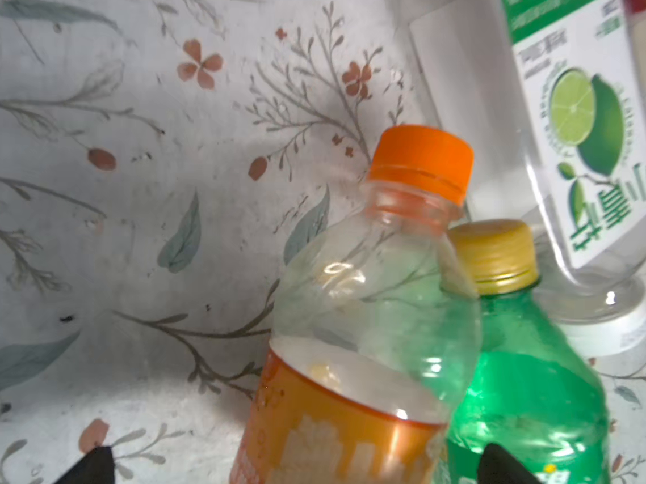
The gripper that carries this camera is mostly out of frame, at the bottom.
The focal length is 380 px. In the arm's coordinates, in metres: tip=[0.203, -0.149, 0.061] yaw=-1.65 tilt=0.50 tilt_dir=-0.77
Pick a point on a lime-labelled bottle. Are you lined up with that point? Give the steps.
Lime-labelled bottle: at (586, 145)
Going straight down, the gripper lands at: (290, 471)
Error right in the image ≈ 0.112 m
Error up in the image ≈ 0.081 m
Image right, in the arm's axes = (cos(yaw), sin(yaw)) = (cos(-1.65), sin(-1.65)) = (-0.079, -0.997)
Image up, in the arm's axes = (-sin(yaw), cos(yaw)) = (0.997, -0.079)
Move = error right × image right + error up × image up = 0.112 × (-0.079, -0.997) + 0.081 × (0.997, -0.079) = (0.072, -0.118) m
Target = tip + move = (0.203, -0.149) + (0.072, -0.118) = (0.275, -0.267) m
Distance to move = √(0.072² + (-0.118)²) = 0.138 m
Lined up (within 0.02 m)? 0.138 ≥ 0.02, so no
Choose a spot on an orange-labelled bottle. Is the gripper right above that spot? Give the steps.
Orange-labelled bottle: at (351, 410)
Going straight down, the gripper lands at: (290, 471)
Error right in the image ≈ 0.014 m
Error up in the image ≈ 0.014 m
Image right, in the arm's axes = (cos(yaw), sin(yaw)) = (cos(-1.65), sin(-1.65)) = (-0.079, -0.997)
Image up, in the arm's axes = (-sin(yaw), cos(yaw)) = (0.997, -0.079)
Move = error right × image right + error up × image up = 0.014 × (-0.079, -0.997) + 0.014 × (0.997, -0.079) = (0.013, -0.015) m
Target = tip + move = (0.203, -0.149) + (0.013, -0.015) = (0.216, -0.164) m
Distance to move = √(0.013² + (-0.015)²) = 0.01985 m
Lined up (within 0.02 m)? 0.01985 < 0.02, so yes
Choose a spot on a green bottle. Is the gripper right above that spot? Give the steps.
Green bottle: at (532, 399)
Going straight down, the gripper lands at: (290, 471)
Error right in the image ≈ 0.081 m
Error up in the image ≈ 0.004 m
Image right, in the arm's axes = (cos(yaw), sin(yaw)) = (cos(-1.65), sin(-1.65)) = (-0.079, -0.997)
Image up, in the arm's axes = (-sin(yaw), cos(yaw)) = (0.997, -0.079)
Move = error right × image right + error up × image up = 0.081 × (-0.079, -0.997) + 0.004 × (0.997, -0.079) = (-0.002, -0.081) m
Target = tip + move = (0.203, -0.149) + (-0.002, -0.081) = (0.201, -0.230) m
Distance to move = √((-0.002)² + (-0.081)²) = 0.081 m
Lined up (within 0.02 m)? 0.081 ≥ 0.02, so no
